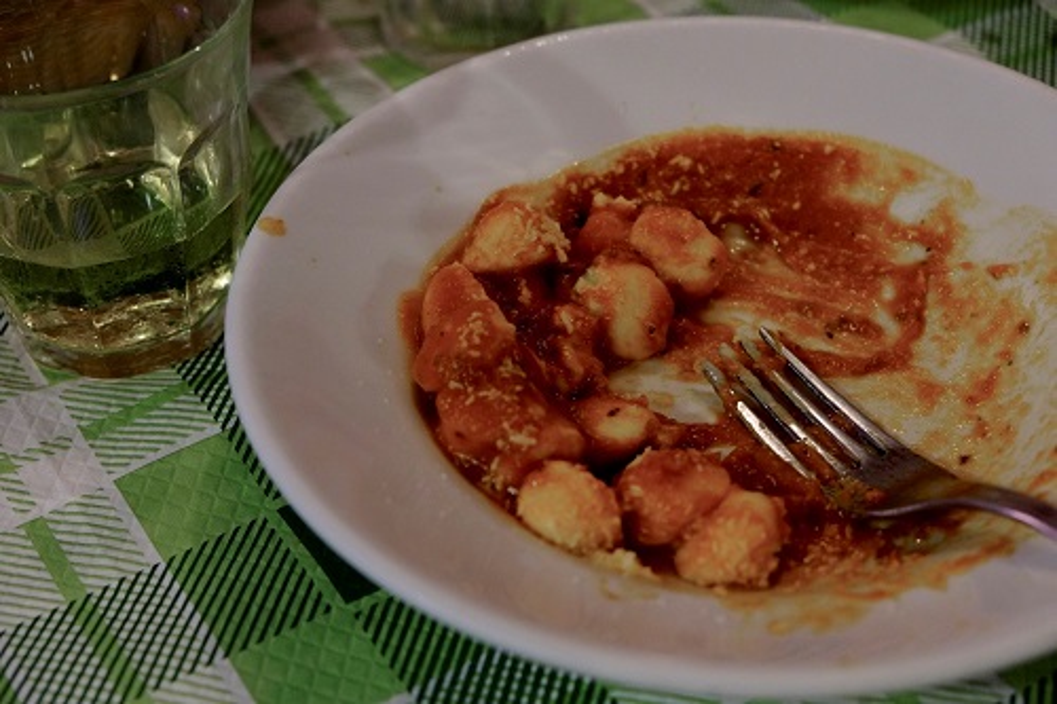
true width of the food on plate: 15 centimeters
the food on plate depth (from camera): 52 centimeters
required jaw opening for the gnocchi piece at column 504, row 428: 3 centimeters
